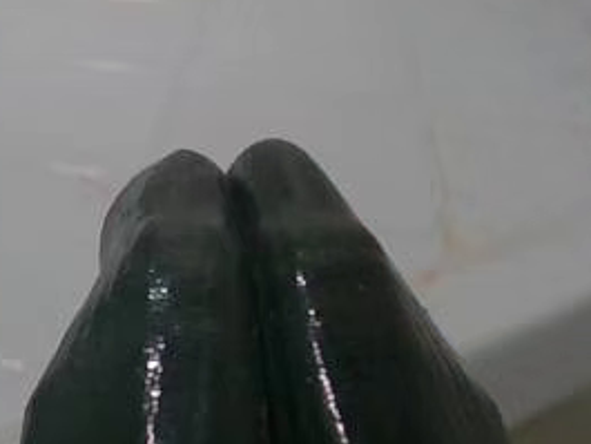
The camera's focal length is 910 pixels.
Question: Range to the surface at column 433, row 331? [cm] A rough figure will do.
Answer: 8 centimeters

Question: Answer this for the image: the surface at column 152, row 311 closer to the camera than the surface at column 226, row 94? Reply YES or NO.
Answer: YES

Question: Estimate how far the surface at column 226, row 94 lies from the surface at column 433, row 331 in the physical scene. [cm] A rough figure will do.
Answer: 33 centimeters

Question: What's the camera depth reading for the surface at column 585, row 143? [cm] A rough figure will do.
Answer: 36 centimeters

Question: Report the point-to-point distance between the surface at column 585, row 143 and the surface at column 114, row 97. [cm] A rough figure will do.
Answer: 19 centimeters

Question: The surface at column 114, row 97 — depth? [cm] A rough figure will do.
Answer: 39 centimeters

